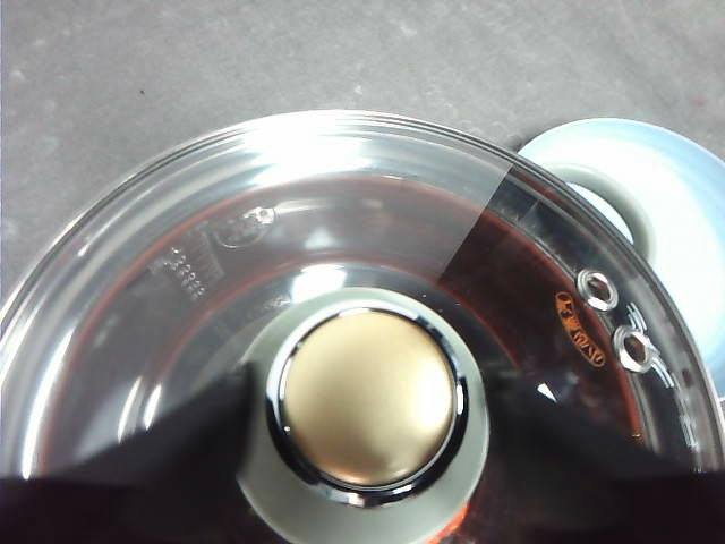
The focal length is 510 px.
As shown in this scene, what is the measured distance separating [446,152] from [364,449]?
0.453 feet

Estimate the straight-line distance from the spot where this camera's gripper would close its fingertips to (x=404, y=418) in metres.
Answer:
0.02

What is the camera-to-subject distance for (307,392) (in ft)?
0.37

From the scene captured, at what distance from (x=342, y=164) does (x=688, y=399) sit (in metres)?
0.15

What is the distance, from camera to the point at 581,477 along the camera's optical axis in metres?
0.09

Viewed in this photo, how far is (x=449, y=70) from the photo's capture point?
40.4 cm

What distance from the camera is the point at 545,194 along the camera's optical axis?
0.666 ft

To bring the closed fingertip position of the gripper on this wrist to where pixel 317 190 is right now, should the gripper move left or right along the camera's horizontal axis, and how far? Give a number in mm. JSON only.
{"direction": "left", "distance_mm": 22}

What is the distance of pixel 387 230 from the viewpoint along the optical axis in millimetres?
229

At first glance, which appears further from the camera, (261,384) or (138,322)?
(138,322)

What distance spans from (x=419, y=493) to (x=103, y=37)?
0.42 meters

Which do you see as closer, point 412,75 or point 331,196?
point 331,196

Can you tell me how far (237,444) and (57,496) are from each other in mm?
56

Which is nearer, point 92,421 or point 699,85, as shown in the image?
point 92,421

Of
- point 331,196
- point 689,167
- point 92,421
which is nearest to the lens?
point 92,421

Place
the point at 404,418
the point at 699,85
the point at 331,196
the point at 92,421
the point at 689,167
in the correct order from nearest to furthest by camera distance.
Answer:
the point at 404,418 → the point at 92,421 → the point at 331,196 → the point at 689,167 → the point at 699,85

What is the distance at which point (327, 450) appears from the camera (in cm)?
10.8

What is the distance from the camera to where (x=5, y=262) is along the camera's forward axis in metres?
0.32

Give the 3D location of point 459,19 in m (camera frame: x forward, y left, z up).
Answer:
(0.426, -0.073, 0.209)

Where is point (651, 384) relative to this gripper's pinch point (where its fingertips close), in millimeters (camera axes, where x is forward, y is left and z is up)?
(44, -96, -11)

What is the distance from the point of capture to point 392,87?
39.3cm

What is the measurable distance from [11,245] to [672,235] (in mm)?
437

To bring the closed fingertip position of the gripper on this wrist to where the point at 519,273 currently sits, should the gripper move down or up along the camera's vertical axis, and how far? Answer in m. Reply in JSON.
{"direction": "up", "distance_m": 0.027}

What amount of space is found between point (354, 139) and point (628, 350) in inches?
5.11

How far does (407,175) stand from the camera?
21.6 centimetres

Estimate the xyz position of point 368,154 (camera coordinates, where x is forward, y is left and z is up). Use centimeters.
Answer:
(21.2, 0.1, 4.9)

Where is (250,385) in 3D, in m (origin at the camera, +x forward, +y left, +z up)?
(0.122, 0.029, -0.027)
